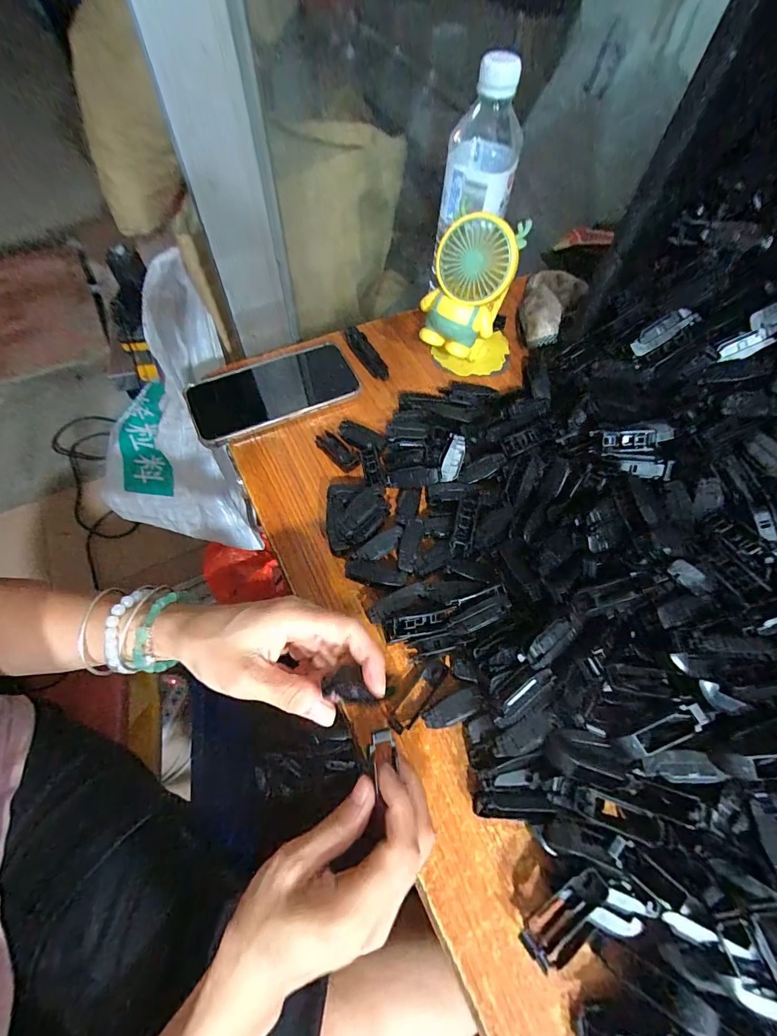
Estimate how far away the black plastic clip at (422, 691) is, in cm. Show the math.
Endpoints: (437, 657), (394, 731)
Physical size ≈ 6.2 cm
Size in pixels = √((437 − 394)² + (731 − 657)²) = 86 px
Focal length ≈ 410 px
Distance = focal length × physical size ÷ size in pixels = 410 × 6.2 ÷ 86 = 29.6 cm
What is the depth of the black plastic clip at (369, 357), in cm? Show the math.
Endpoints: (347, 327), (385, 380)
Physical size ≈ 7.1 cm
Size in pixels = √((385 − 347)² + (380 − 327)²) = 65 px
Distance = focal length × physical size ÷ size in pixels = 410 × 7.1 ÷ 65 = 44.8 cm
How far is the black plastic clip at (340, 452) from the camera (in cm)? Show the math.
Endpoints: (319, 434), (355, 469)
Physical size ≈ 4.8 cm
Size in pixels = √((355 − 319)² + (469 − 434)²) = 50 px
Distance = focal length × physical size ÷ size in pixels = 410 × 4.8 ÷ 50 = 39.4 cm
